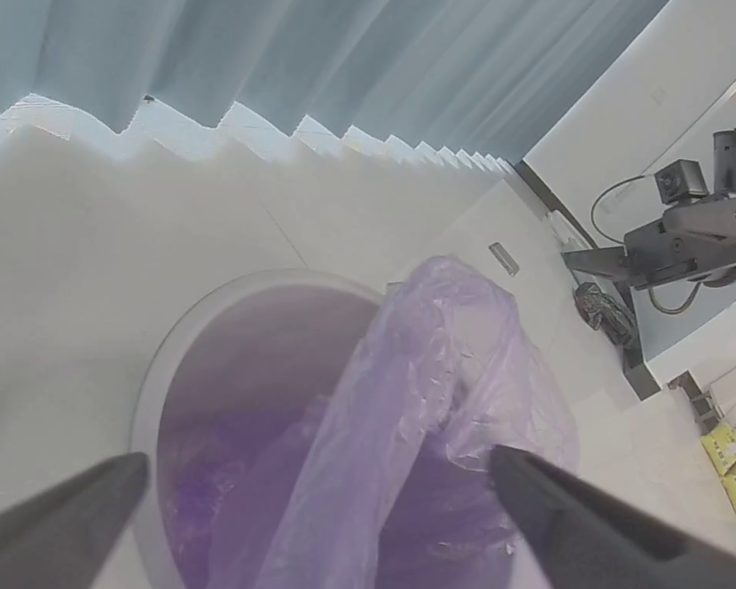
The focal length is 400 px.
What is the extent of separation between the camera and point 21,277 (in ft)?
1.02

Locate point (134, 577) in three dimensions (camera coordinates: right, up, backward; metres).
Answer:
(-0.179, -0.236, -0.253)

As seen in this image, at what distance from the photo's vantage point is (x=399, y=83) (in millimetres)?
934

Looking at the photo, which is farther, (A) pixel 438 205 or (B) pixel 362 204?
(A) pixel 438 205

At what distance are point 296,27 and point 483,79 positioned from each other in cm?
79.3

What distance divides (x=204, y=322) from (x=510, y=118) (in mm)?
1874

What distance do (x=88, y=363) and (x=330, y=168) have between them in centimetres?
66.7

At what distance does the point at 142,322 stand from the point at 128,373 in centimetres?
6.4

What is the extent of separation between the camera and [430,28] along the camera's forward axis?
758 mm

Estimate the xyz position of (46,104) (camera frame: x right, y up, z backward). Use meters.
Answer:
(-0.459, 0.271, -0.422)

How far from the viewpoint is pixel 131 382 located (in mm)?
344

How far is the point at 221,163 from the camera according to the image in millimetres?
626

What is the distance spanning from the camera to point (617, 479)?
922mm

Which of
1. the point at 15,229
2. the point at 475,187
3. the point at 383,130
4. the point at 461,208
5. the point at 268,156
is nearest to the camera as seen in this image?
the point at 15,229

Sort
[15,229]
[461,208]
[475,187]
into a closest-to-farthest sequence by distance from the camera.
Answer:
1. [15,229]
2. [461,208]
3. [475,187]

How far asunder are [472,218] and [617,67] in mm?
1761

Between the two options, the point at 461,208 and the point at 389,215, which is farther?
the point at 461,208

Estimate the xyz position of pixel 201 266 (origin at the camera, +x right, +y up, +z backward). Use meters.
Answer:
(-0.211, 0.035, -0.481)

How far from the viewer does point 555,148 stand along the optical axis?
236.3 cm

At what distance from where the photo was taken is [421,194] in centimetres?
111.9

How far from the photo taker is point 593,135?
2.22 metres

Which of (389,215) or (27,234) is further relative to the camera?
(389,215)

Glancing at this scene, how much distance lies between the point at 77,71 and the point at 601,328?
1.87 m
